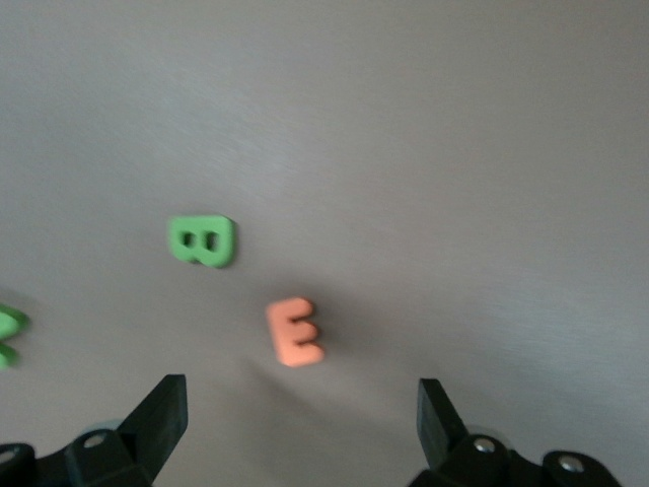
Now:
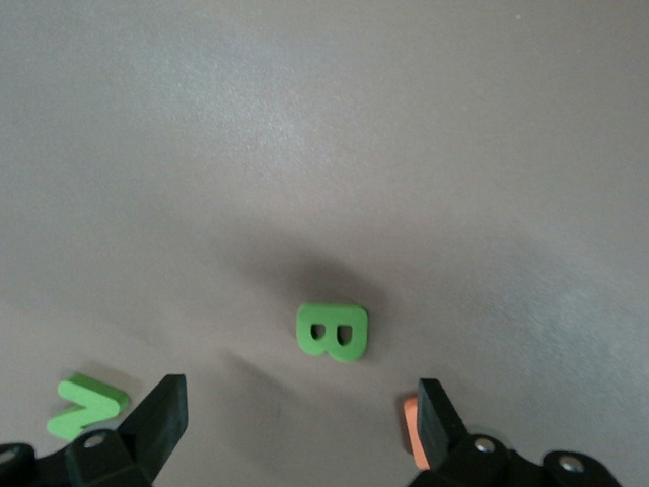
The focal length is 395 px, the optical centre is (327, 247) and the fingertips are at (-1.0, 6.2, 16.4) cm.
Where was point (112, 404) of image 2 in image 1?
[9, 321]
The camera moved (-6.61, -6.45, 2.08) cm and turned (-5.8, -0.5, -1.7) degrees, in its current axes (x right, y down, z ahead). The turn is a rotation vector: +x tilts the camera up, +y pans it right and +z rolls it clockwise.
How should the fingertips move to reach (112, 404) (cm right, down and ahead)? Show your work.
Same point in image 1: (9, 321)
Lens distortion: small
With the camera's turn undone = (9, 321) rotated by (5.8, 0.5, 1.7) degrees = (17, 271)
Parallax in y = 271 − 404 = -133 px
Pixels from centre = 271 − 247 = 24 px
Depth = (focal length × move down − pixels from centre × move ahead) ÷ parallax = (395 × (-6.45) − 24 × 2.08) ÷ (-133) = (-2547.75 − 49.92) ÷ (-133) = -2597.67 ÷ (-133) = 19.5 cm
Right of the camera ≈ -10.8 cm
Down from the camera ≈ 7.8 cm
From the fingertips = (right, down, depth) − fingertips = (-10.8, 7.8, 19.5) − (-1.0, 6.2, 16.4) = (-9.8, 1.6, 3.1) cm
Between the fingers? no
